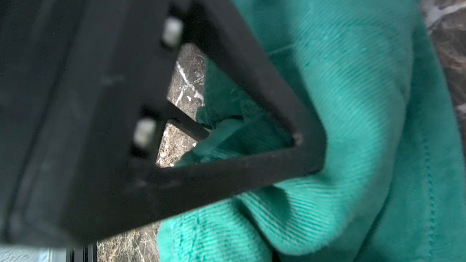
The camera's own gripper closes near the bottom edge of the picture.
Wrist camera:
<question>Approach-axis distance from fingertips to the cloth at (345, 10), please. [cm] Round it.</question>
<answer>roughly 2 cm</answer>
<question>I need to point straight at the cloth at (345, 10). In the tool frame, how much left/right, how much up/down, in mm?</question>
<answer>right 39 mm / up 97 mm</answer>
